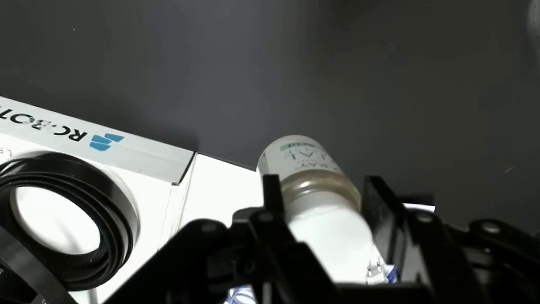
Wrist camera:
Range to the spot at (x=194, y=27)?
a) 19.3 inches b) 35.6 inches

a

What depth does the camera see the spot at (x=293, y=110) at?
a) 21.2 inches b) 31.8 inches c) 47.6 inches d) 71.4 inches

a

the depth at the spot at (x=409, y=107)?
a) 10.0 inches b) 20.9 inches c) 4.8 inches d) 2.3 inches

b

